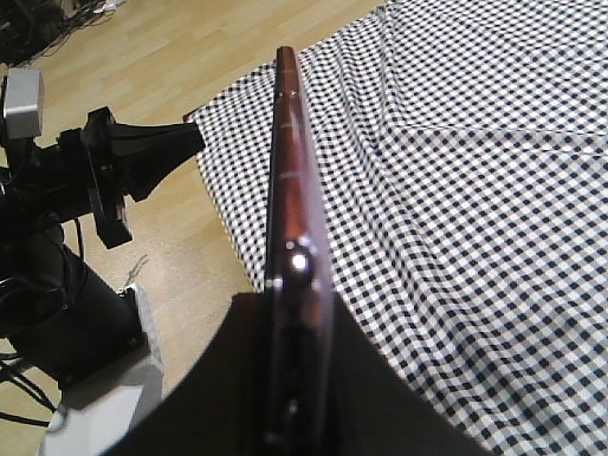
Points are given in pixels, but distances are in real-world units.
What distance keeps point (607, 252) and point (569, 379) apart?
18.8 centimetres

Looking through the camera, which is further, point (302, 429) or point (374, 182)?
point (374, 182)

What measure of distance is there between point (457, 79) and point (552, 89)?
0.171 m

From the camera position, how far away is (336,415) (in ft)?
0.272

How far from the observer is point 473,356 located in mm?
737

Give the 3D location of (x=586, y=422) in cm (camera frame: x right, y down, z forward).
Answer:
(30.3, 20.9, 65.8)

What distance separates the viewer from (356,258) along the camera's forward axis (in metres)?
0.900

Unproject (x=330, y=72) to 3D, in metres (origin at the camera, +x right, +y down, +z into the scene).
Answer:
(0.058, -0.338, 1.248)

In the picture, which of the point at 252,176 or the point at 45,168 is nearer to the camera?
the point at 45,168

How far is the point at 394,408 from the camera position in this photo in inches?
3.07

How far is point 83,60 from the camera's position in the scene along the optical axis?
298.4 centimetres

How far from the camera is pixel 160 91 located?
98.16 inches

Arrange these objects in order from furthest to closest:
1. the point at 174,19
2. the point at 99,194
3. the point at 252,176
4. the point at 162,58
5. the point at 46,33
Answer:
the point at 46,33, the point at 174,19, the point at 162,58, the point at 252,176, the point at 99,194

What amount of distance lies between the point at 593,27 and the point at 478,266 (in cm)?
55.2

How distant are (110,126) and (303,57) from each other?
2.953ft

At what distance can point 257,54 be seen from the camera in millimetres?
2409

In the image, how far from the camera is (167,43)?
9.140 feet

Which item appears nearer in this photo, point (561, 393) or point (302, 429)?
point (302, 429)

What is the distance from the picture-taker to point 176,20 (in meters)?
2.923

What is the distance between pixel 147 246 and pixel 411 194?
1.136 metres

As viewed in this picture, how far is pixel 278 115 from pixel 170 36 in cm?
289.8

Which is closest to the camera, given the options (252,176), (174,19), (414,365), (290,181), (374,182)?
(290,181)

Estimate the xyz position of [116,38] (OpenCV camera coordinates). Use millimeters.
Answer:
(-998, -1013, 3034)
